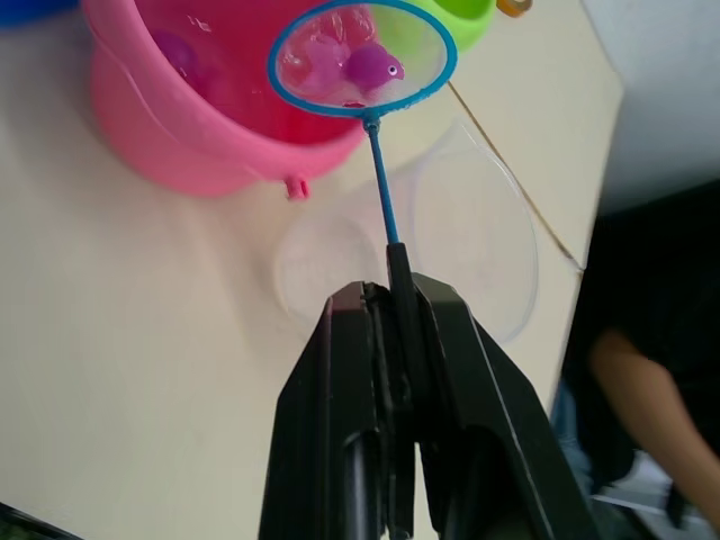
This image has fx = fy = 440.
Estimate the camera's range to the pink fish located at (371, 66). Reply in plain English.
In this image, the depth of the pink fish located at (371, 66) is roughly 6.7 in.

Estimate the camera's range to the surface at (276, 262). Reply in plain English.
In this image, the depth of the surface at (276, 262) is roughly 9.5 in.

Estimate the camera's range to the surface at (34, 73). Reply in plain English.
In this image, the depth of the surface at (34, 73) is roughly 7.2 in.

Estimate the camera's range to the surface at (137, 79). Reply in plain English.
In this image, the depth of the surface at (137, 79) is roughly 5.4 in.

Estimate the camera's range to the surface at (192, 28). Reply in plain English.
In this image, the depth of the surface at (192, 28) is roughly 8.3 in.

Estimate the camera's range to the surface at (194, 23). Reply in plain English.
In this image, the depth of the surface at (194, 23) is roughly 8.3 in.

